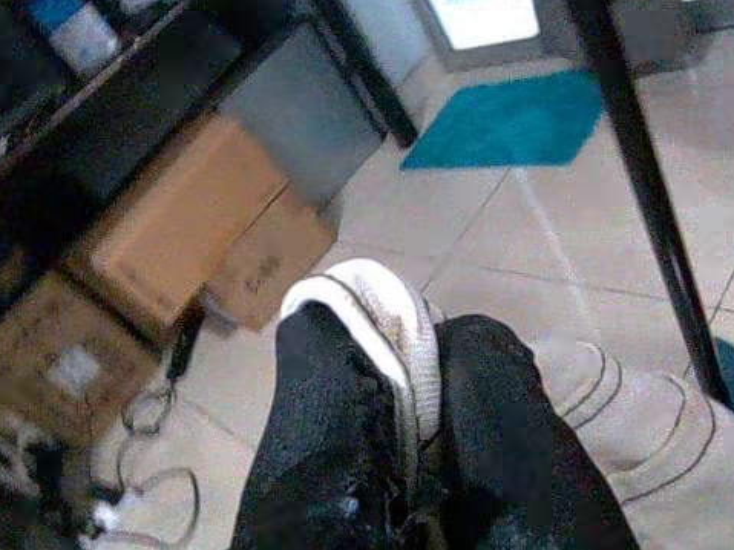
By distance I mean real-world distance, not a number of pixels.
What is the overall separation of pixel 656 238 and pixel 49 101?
1073mm

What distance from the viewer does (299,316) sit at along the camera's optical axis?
84mm

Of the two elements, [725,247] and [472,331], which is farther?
[725,247]

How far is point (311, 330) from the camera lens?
8.1 centimetres

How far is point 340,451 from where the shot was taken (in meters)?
0.06

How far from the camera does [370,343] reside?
0.252ft

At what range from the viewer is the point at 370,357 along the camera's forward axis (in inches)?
3.01

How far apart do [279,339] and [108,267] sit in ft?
4.11

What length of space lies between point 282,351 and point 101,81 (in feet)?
4.07

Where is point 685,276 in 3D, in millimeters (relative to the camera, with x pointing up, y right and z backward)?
(-1, 287, -562)

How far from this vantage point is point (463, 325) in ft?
0.28

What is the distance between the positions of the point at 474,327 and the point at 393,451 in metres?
0.02

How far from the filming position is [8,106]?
3.588 feet

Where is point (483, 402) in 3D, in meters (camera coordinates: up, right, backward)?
(-0.015, 0.013, -0.071)

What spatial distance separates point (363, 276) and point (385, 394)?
0.071ft

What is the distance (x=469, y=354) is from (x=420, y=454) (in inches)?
0.55

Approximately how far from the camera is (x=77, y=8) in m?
1.21

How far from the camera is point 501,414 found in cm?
6.9

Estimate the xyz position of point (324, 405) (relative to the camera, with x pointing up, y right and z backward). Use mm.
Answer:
(-14, -5, -69)
